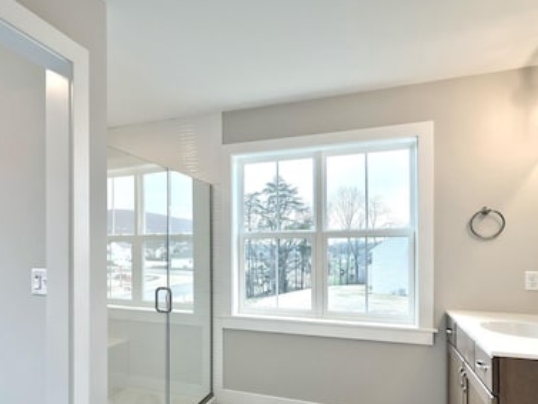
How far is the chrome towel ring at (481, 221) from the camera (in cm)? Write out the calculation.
Edges: (466, 224), (506, 224)
Physical size ~ 25.5 cm
Apparent size = 506 - 466 = 40 px
Focal length ~ 390 px
Distance from the camera = focal length * physical size / apparent size = 390 * 25.5 / 40 = 248.6 cm
